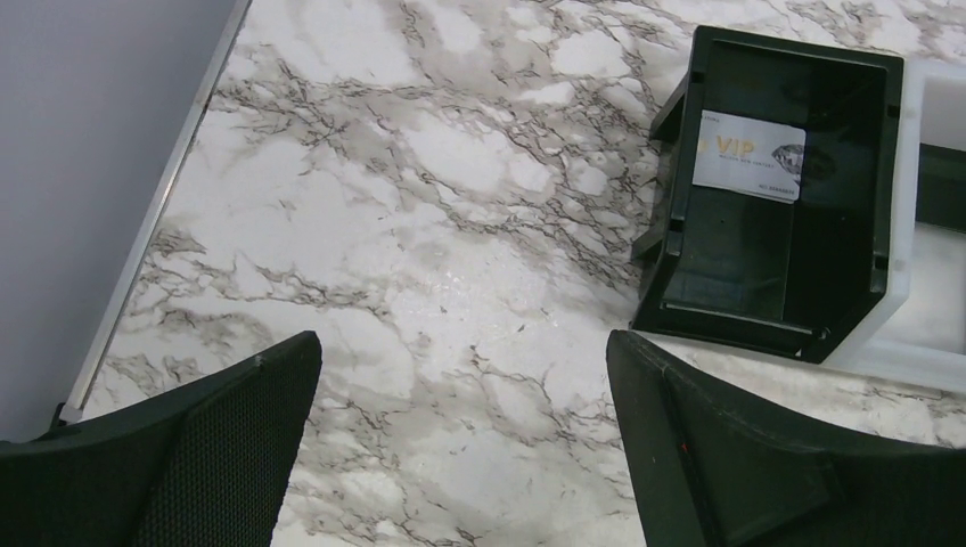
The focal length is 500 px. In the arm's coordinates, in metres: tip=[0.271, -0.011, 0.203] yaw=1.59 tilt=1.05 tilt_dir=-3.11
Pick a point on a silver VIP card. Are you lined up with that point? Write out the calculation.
Silver VIP card: at (750, 160)
Spot straight below the gripper: (480, 354)
Error right in the picture ≈ 0.194 m
Error up in the picture ≈ 0.135 m
Picture right, in the arm's axes = (cos(yaw), sin(yaw)) = (cos(1.59), sin(1.59)) = (-0.019, 1.000)
Picture up, in the arm's axes = (-sin(yaw), cos(yaw)) = (-1.000, -0.019)
Move = error right × picture right + error up × picture up = 0.194 × (-0.019, 1.000) + 0.135 × (-1.000, -0.019) = (-0.139, 0.191) m
Target = tip + move = (0.271, -0.011) + (-0.139, 0.191) = (0.132, 0.180) m
Length of the move = √((-0.139)² + 0.191²) = 0.236 m
Lined up (within 0.02 m)? 0.236 ≥ 0.02, so no
